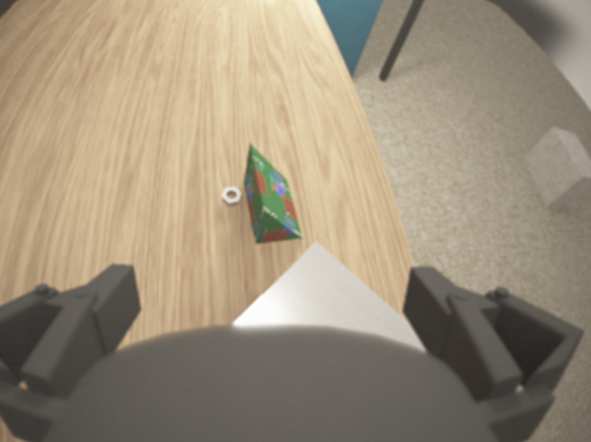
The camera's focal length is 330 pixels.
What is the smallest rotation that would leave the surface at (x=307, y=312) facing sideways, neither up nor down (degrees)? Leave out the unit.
90
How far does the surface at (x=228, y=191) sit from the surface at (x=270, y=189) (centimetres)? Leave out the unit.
6.4
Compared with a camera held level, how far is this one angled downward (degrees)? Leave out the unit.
58
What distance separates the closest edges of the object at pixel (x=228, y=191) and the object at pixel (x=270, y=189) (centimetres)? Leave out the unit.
0.7
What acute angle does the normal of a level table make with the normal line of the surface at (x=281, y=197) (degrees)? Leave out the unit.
53
